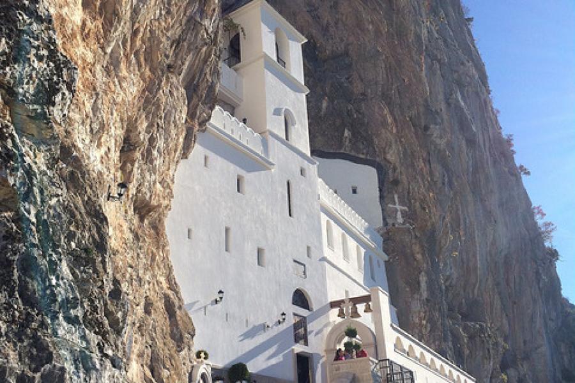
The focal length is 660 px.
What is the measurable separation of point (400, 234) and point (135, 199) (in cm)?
2214

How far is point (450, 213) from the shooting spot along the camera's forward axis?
40781 millimetres

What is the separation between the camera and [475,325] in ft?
132

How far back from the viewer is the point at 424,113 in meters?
40.8

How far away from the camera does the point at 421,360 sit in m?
31.5

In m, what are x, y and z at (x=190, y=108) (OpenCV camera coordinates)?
(-2.98, -2.53, 20.33)

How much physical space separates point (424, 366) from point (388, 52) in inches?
741

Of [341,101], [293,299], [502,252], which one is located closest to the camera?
[293,299]

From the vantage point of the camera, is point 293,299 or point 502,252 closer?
point 293,299

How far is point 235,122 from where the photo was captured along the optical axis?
23875 mm

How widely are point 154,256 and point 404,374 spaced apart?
1280 cm

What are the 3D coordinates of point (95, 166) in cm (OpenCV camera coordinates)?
(-363, -48, 1255)

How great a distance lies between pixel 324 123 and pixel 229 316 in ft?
60.3

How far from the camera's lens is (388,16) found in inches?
1593

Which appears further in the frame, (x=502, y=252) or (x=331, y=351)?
(x=502, y=252)

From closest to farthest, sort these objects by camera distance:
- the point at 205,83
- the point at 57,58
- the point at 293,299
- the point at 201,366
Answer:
the point at 57,58
the point at 201,366
the point at 205,83
the point at 293,299

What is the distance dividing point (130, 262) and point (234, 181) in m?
9.34

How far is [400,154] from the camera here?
37.8 meters

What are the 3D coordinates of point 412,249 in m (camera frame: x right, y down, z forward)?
(6.75, 3.16, 35.88)

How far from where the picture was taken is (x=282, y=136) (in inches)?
1069

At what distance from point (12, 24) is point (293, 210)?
57.6 ft

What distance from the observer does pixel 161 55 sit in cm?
1662

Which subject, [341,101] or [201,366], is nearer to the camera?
[201,366]
